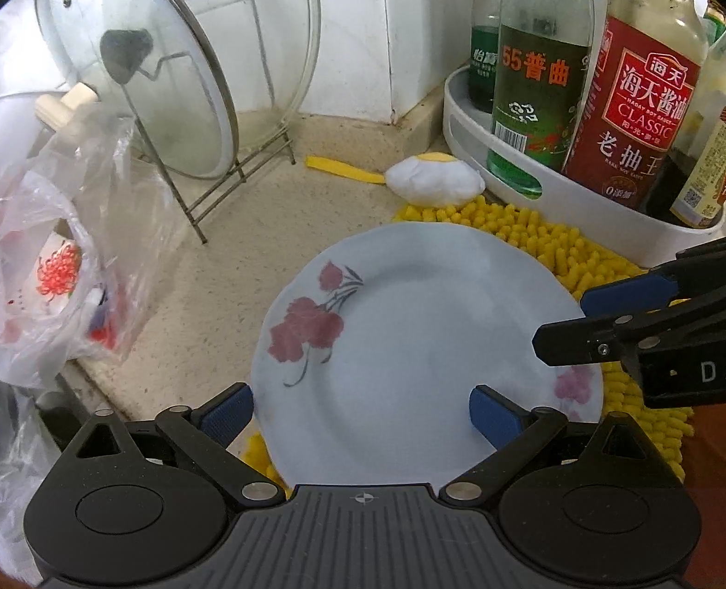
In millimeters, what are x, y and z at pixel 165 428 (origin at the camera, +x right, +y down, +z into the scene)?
(-52, 35, 75)

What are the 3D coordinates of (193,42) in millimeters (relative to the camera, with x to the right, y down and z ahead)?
(-82, -125, 121)

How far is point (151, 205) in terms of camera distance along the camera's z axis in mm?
205

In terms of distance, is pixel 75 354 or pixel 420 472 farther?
pixel 75 354

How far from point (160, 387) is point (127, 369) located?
3.7 cm

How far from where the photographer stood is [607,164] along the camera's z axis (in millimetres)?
158

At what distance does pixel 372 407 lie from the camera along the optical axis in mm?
149

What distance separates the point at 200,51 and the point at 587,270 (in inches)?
9.92

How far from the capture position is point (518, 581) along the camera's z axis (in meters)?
0.03

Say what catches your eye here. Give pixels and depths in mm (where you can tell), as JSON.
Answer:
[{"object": "wire rack", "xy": [236, 172]}, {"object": "yellow chenille mat", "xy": [518, 227], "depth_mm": 206}, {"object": "plastic bag", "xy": [55, 274]}, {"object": "egg-shaped cloth", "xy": [434, 179], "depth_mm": 212}]

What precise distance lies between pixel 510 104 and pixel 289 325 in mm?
197

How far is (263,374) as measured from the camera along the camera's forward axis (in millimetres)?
158

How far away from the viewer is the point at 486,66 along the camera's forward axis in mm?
275

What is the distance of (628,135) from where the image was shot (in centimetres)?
13.5

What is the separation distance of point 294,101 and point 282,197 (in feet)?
0.29

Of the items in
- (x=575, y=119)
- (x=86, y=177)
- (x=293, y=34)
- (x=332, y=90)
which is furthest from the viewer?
(x=332, y=90)

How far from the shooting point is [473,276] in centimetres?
18.4

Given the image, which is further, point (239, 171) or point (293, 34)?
point (239, 171)
